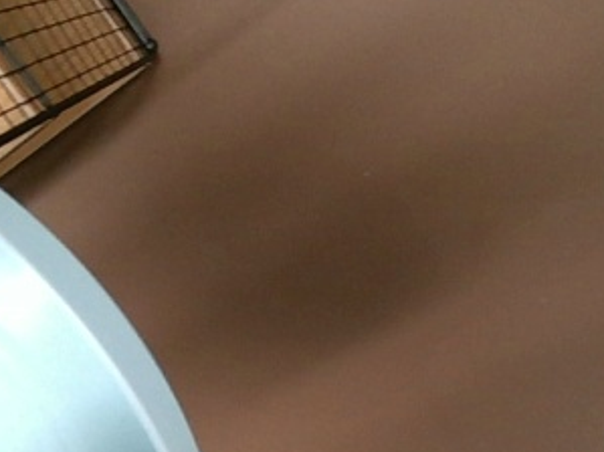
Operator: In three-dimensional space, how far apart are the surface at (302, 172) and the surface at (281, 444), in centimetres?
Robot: 21.2 centimetres
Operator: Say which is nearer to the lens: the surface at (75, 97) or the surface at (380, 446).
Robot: the surface at (75, 97)
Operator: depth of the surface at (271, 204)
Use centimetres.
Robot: 50.5 centimetres
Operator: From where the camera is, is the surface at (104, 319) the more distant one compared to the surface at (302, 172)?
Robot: no
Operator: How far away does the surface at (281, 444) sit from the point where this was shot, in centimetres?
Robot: 57.3 centimetres
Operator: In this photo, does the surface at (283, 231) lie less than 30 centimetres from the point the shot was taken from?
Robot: no
